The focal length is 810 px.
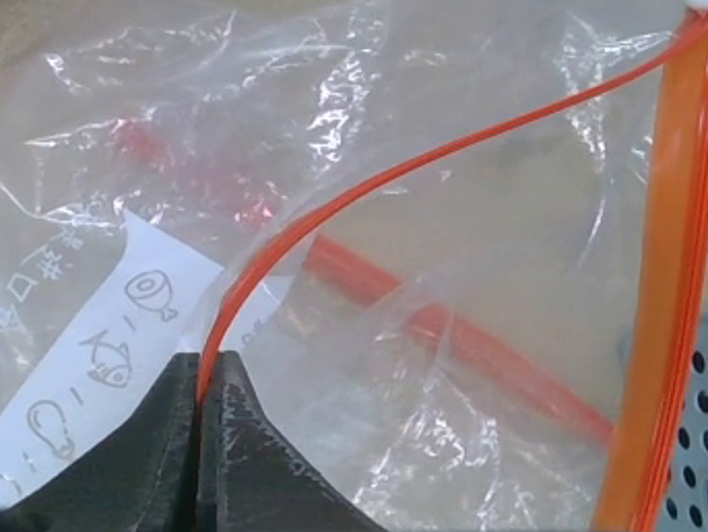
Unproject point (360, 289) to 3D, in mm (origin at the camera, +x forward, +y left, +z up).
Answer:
(339, -2, -10)

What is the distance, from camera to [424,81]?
360 millimetres

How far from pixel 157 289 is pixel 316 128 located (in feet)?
0.32

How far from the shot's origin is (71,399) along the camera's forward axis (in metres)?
0.30

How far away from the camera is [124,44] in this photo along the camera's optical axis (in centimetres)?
32.3

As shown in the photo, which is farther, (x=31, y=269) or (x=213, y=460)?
(x=31, y=269)

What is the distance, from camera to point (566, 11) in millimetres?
386

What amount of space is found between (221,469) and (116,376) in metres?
0.23

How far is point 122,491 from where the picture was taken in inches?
3.19

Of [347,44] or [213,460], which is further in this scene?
[347,44]

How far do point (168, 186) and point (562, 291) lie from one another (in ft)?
0.58

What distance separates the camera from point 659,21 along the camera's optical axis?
15.54 inches

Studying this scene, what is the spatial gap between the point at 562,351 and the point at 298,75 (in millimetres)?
165

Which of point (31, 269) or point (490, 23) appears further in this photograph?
point (490, 23)

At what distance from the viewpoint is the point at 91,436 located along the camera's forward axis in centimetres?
30.0

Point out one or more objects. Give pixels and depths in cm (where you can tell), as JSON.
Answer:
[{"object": "zipper", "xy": [405, 172]}, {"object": "zip-top bag", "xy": [52, 145], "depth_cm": 31.0}]

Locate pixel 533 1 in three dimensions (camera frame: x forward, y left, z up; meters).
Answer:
(0.382, -0.083, 0.124)

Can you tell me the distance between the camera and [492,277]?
1.174 ft
